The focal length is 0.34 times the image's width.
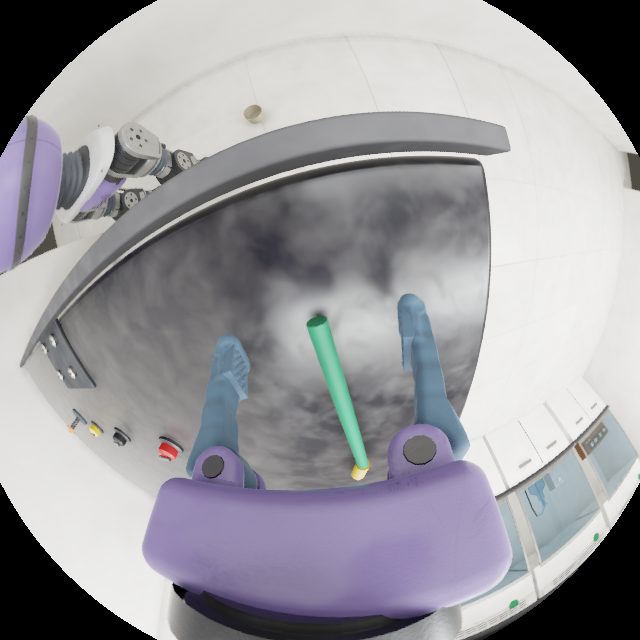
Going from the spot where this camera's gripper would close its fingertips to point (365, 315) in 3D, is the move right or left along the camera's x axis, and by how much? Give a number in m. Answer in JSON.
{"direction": "right", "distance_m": 0.036}

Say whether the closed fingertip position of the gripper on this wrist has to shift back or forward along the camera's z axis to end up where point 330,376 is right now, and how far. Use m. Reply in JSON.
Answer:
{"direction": "forward", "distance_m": 0.031}

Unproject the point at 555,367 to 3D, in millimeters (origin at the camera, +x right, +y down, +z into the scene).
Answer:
(3232, 652, 1633)

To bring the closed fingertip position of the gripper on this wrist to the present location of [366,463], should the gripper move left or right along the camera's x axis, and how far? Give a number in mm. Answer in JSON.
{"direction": "right", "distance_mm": 66}

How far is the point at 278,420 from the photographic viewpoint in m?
0.22

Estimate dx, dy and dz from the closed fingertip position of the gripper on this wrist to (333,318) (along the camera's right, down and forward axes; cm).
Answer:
(1.2, -0.9, 2.5)

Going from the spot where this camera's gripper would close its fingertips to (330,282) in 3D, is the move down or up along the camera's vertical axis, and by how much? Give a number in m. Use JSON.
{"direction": "up", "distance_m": 0.034}

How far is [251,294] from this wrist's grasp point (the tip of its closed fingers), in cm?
5.7

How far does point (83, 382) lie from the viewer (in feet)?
0.69

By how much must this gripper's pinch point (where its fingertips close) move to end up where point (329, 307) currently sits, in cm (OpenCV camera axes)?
(0.8, -1.7, 2.1)

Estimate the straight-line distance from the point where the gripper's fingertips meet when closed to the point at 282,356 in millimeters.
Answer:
56

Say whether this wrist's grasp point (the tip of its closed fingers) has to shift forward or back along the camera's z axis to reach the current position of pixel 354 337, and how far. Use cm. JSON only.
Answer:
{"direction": "forward", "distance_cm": 3.3}

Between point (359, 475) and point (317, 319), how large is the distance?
26.1 centimetres

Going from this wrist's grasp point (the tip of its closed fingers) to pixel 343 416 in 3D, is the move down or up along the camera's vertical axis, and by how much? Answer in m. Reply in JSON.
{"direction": "down", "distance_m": 0.084}

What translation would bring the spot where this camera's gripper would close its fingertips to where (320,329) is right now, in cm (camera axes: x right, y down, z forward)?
(0.2, -0.2, 1.1)

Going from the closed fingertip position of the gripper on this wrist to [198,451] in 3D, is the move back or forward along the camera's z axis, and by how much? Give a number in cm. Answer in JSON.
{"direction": "back", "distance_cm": 7.4}

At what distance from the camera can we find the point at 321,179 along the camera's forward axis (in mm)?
115

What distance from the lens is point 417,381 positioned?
0.07m
